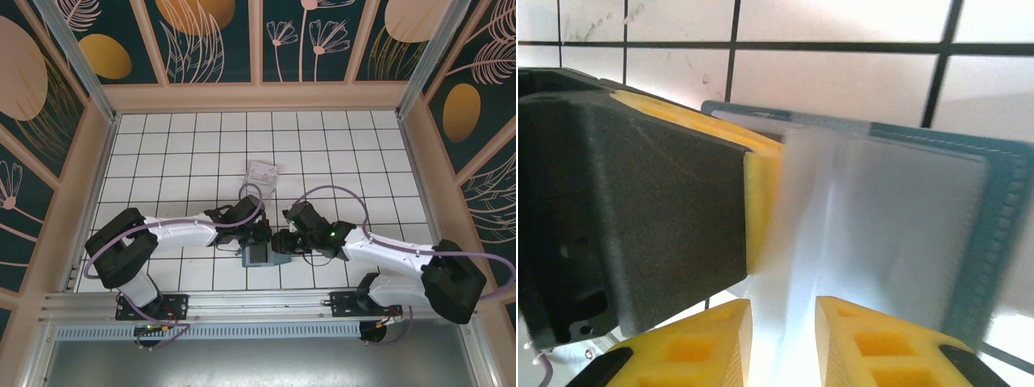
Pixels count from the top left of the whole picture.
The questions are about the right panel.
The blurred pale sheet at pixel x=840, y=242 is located 5.3 cm from the end effector's fingertips.
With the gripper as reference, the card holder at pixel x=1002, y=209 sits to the right.
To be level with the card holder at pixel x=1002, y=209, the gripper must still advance 2.3 cm.
